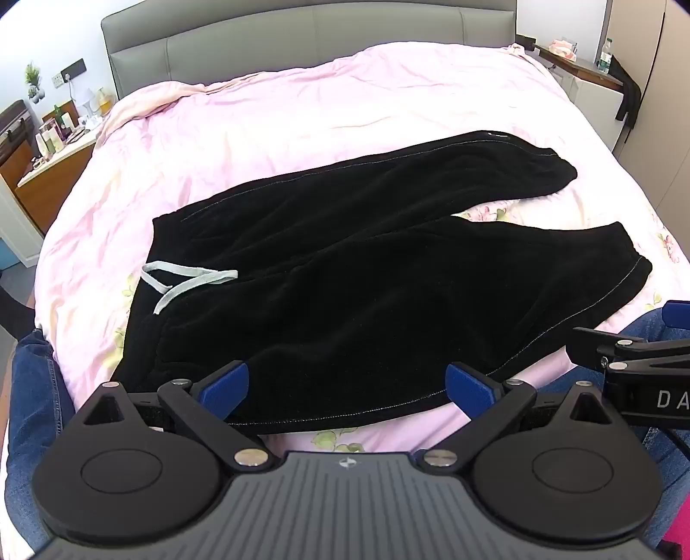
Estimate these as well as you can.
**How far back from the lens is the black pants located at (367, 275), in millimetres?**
473 mm

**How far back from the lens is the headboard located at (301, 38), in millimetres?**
1041 mm

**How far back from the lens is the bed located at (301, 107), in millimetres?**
808 mm

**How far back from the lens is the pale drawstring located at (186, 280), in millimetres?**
492 mm

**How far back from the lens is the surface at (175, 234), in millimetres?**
556 mm

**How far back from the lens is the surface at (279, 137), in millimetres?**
717 mm

